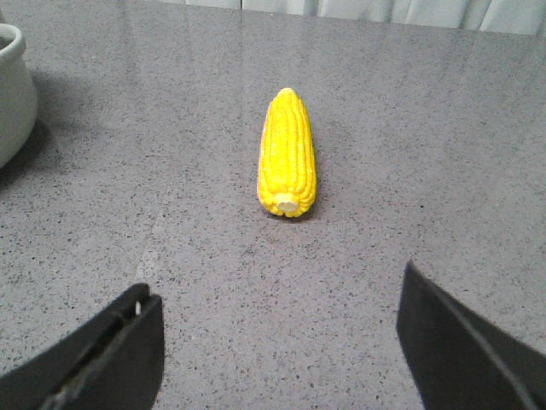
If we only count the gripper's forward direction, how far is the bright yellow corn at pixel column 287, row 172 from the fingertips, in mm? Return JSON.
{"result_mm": 236}
